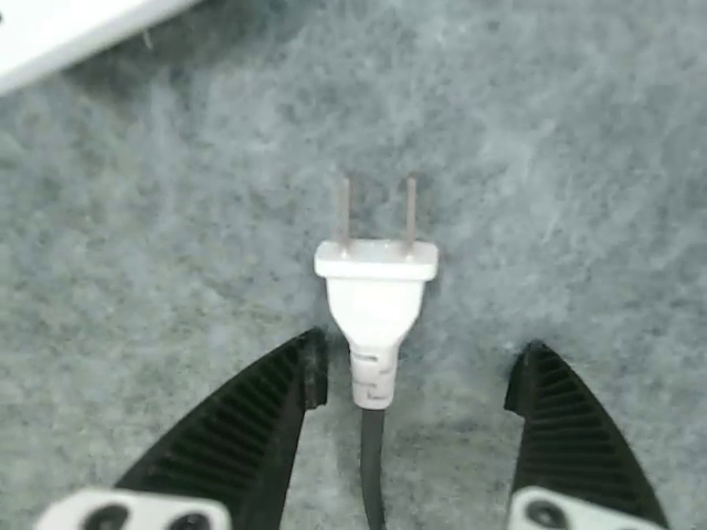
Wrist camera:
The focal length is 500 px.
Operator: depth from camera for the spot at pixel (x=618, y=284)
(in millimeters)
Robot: 105
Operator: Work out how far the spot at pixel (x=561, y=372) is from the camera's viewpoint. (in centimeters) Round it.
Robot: 11
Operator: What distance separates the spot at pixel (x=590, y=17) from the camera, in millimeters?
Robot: 82
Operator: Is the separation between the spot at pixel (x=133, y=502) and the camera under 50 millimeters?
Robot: no
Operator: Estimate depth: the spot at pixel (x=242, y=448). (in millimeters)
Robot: 88
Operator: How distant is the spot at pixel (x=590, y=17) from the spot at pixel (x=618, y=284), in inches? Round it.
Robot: 2
